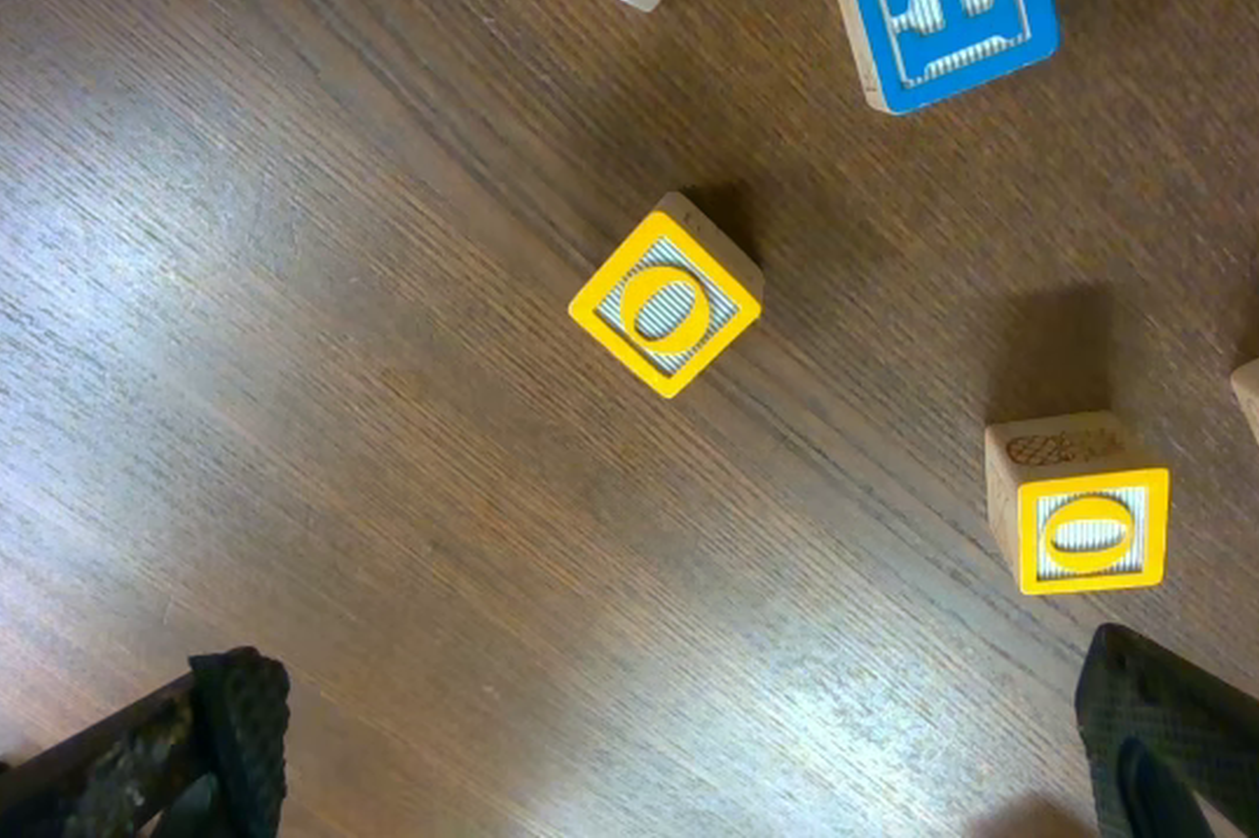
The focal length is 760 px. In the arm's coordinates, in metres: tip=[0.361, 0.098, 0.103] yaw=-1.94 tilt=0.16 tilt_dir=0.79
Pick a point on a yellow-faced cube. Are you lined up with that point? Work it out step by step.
Yellow-faced cube: at (665, 303)
Going straight down, the gripper lands at: (716, 384)
Error right in the picture ≈ -0.010 m
Error up in the picture ≈ 0.029 m
Picture right, in the arm's axes = (cos(yaw), sin(yaw)) = (cos(-1.94), sin(-1.94)) = (-0.361, -0.933)
Picture up, in the arm's axes = (-sin(yaw), cos(yaw)) = (0.933, -0.361)
Move = error right * picture right + error up * picture up = -0.010 * (-0.361, -0.933) + 0.029 * (0.933, -0.361) = (0.031, -0.001) m
Target = tip + move = (0.361, 0.098) + (0.031, -0.001) = (0.392, 0.097) m
Distance to move = sqrt(0.031^2 + (-0.001)^2) = 0.031 m
Lined up (within 0.02 m)? 0.031 >= 0.02, so no
